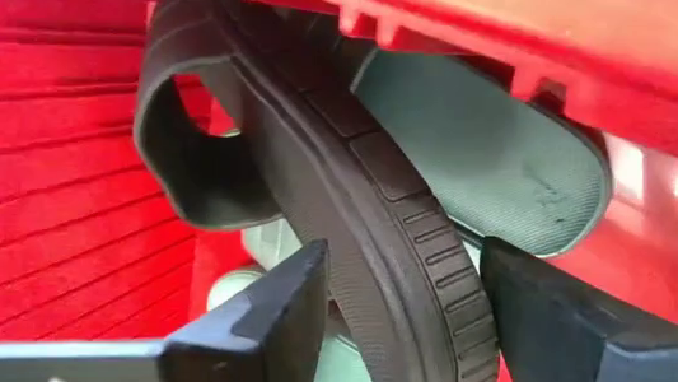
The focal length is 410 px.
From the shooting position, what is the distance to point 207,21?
12.0cm

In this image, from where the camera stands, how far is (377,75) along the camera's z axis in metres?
0.241

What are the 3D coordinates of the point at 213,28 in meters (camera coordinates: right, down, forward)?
(-0.036, -0.046, 0.119)

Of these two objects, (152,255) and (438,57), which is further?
(152,255)

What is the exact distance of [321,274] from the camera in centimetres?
9.1

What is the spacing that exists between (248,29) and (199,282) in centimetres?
37.5

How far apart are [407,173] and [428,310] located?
3.2 cm

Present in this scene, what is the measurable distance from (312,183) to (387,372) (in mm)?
53

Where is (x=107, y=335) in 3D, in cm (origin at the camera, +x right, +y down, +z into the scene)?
(-20.4, 12.7, 37.9)

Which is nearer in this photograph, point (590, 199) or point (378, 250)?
point (378, 250)

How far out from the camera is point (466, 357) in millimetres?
91

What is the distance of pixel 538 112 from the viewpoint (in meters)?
0.211

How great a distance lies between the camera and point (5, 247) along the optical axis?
0.273m

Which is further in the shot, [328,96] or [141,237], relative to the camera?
[141,237]

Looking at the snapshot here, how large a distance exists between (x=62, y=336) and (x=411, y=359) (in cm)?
34.6

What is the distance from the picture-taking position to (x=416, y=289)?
0.292 feet

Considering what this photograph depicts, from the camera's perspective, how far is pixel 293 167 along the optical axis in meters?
0.111

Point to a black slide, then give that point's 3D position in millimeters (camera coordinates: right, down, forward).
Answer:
[375, 229], at (8, 9, 92)
